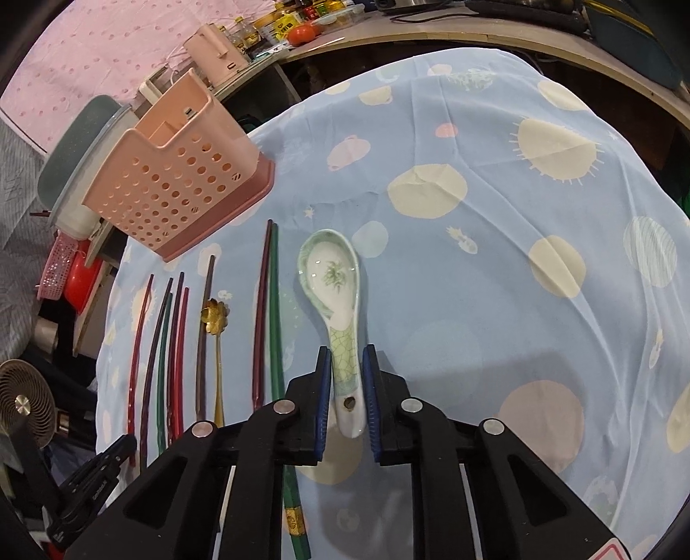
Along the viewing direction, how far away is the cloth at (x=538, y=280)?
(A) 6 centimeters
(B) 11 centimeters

B

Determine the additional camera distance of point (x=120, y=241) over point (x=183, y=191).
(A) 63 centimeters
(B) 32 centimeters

B

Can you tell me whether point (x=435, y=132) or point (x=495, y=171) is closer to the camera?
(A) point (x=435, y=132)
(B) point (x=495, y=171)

B

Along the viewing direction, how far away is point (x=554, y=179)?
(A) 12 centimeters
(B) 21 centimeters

A

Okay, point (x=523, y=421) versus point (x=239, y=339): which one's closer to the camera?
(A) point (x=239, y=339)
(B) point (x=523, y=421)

B

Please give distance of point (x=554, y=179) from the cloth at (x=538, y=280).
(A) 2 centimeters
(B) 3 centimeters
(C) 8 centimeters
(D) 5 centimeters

C

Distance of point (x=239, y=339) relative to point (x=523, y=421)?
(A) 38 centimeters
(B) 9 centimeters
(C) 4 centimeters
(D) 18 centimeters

D

